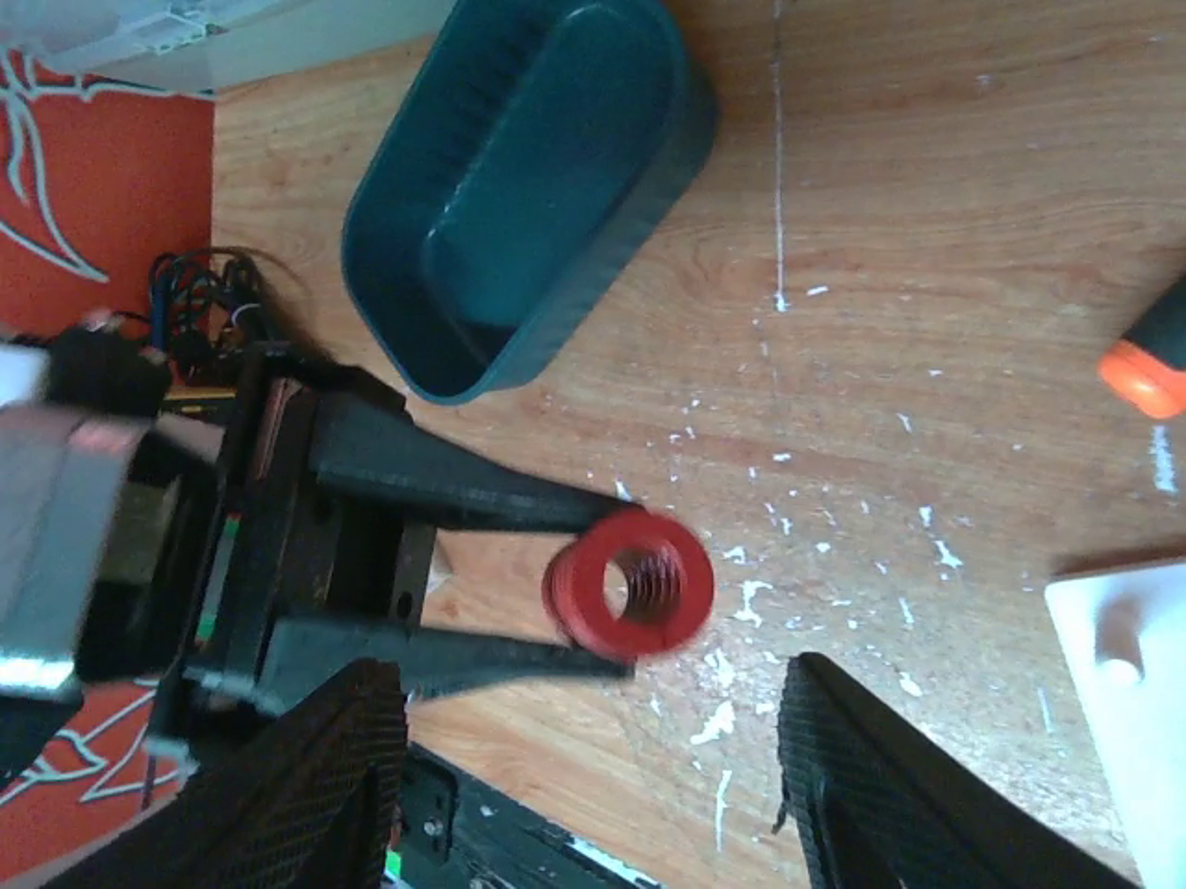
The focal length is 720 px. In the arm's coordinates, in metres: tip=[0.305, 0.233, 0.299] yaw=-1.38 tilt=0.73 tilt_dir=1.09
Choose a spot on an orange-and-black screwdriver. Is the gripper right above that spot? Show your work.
Orange-and-black screwdriver: pixel (1142, 365)
Going straight down, the gripper lands at: (960, 488)
Gap right in the image ≈ 0.064 m
Gap up in the image ≈ 0.051 m
Image right, in the arm's axes = (cos(yaw), sin(yaw)) = (cos(-1.38), sin(-1.38)) = (0.190, -0.982)
Image up, in the arm's axes = (-sin(yaw), cos(yaw)) = (0.982, 0.190)
Move = gap right × image right + gap up × image up = 0.064 × (0.190, -0.982) + 0.051 × (0.982, 0.190) = (0.062, -0.053) m
Goal = tip + move = (0.305, 0.233) + (0.062, -0.053) = (0.367, 0.180) m
Distance to move = √(0.062² + (-0.053)²) = 0.082 m
Lined up (within 0.02 m)? 0.082 ≥ 0.02, so no
